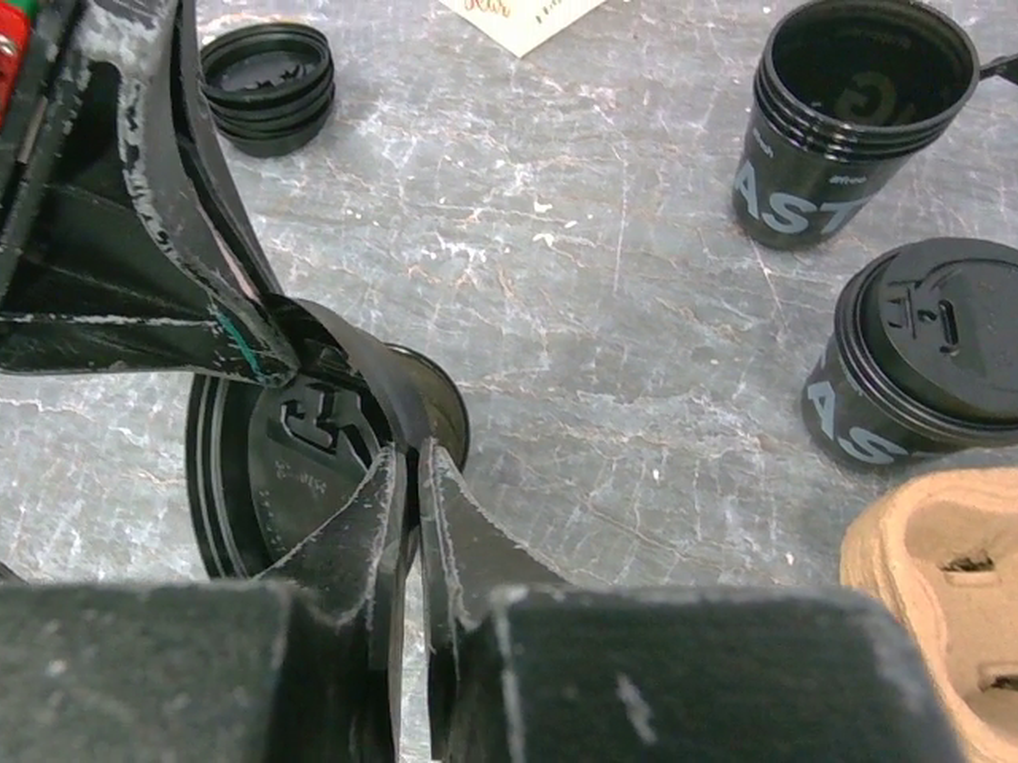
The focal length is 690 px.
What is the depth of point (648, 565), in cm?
33.9
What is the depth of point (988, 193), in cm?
40.1
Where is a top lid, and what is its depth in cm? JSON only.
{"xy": [979, 329], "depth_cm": 26.1}
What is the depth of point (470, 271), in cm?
42.4
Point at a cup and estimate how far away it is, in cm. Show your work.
Position in the image: (867, 70)
Opposite edges: (768, 40), (893, 172)
Apparent size = √((893 − 768)² + (172 − 40)²) = 182 px
Physical size ≈ 8.5 cm
Depth = focal length × physical size ÷ apparent size = 690 × 8.5 ÷ 182 = 32.2 cm
